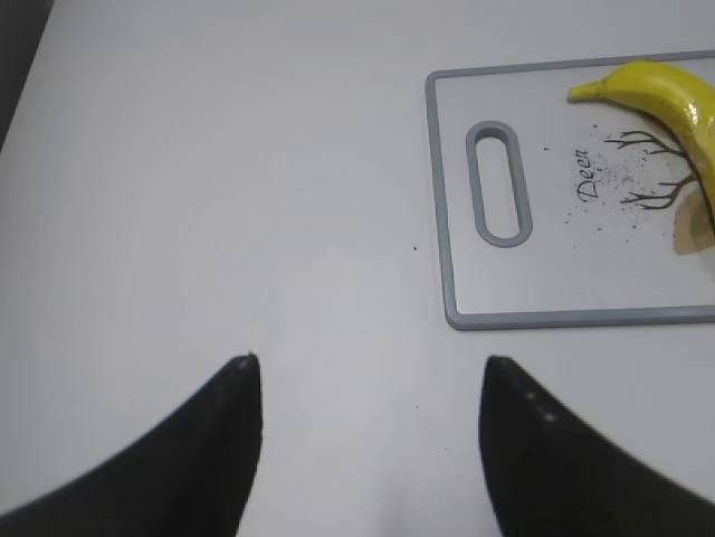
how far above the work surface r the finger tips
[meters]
0.24 m
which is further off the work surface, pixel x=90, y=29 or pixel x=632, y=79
Pixel x=632, y=79
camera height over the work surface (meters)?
0.37 m
